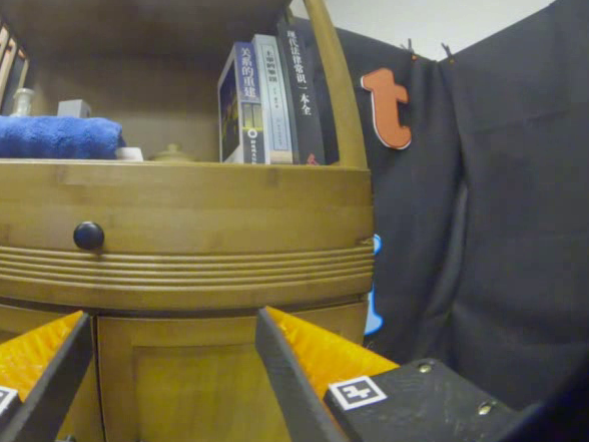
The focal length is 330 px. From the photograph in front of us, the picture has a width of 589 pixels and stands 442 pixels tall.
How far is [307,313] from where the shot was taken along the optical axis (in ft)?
0.956

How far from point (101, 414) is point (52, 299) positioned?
5.65 inches

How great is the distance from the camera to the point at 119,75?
541 millimetres

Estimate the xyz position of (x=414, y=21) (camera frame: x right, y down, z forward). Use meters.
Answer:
(0.748, -1.064, 1.289)

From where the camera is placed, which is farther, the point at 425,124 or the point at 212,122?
the point at 425,124

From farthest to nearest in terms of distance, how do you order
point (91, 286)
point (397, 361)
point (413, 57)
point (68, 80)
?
1. point (413, 57)
2. point (397, 361)
3. point (68, 80)
4. point (91, 286)

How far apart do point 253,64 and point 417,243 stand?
694 millimetres

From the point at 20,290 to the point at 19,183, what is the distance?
10.3cm

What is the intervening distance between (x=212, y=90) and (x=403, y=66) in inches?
27.92

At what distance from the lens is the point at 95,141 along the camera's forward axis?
0.245 meters

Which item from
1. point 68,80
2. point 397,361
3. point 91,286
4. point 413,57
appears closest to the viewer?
point 91,286

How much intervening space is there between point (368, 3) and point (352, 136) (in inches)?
75.99

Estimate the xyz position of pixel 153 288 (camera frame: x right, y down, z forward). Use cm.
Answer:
(-10.6, 6.3, 23.0)

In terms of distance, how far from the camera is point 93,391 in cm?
20.9

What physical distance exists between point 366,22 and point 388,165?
55.57 inches

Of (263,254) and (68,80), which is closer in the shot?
(263,254)

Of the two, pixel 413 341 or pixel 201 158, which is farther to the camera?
pixel 413 341

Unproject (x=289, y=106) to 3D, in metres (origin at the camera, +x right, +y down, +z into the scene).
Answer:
(0.002, -0.180, 0.431)

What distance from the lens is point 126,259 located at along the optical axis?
0.222 metres

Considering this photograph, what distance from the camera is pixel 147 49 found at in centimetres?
53.6

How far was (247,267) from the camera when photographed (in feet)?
0.865

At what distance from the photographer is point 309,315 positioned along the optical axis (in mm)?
293

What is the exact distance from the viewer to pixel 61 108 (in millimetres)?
411
